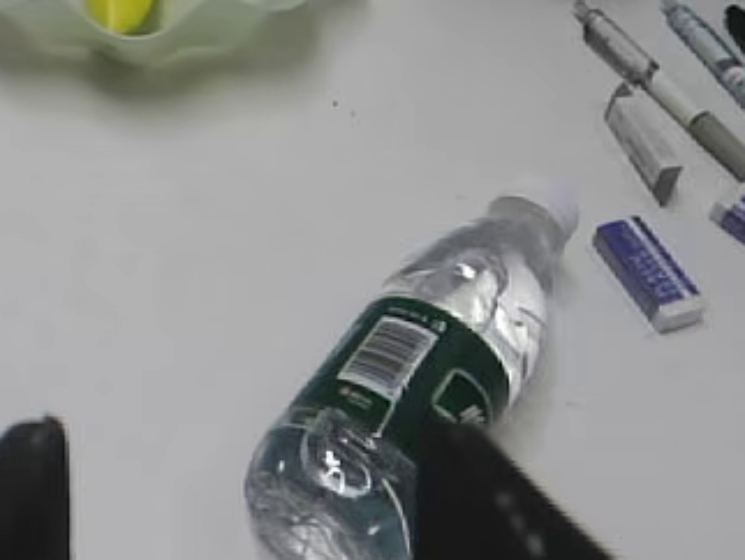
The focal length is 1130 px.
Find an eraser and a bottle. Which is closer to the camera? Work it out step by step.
Eraser: at (628, 248), depth ≈ 46.1 cm
Bottle: at (443, 352), depth ≈ 34.0 cm
Comparison: 34.0 < 46.1
Closer: bottle
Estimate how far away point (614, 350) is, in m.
0.438
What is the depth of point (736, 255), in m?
0.475
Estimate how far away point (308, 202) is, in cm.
48.8
